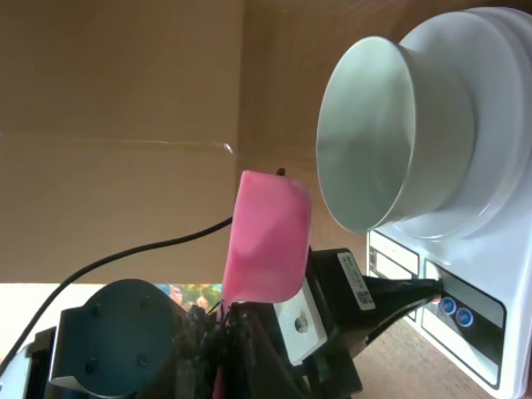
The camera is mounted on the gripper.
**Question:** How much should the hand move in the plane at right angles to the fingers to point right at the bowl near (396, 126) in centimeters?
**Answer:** right by 11.7 cm / up by 0.2 cm

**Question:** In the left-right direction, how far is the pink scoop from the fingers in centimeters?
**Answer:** right by 1.2 cm

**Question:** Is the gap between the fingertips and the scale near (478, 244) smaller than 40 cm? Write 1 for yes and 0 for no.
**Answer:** 1

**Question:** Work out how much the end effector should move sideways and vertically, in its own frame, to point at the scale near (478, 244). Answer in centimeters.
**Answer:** right by 14.4 cm / down by 4.8 cm

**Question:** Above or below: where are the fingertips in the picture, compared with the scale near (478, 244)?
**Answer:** below

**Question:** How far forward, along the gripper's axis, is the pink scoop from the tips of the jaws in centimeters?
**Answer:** about 2.1 cm

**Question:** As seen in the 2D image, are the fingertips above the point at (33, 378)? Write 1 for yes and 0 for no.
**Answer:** 1

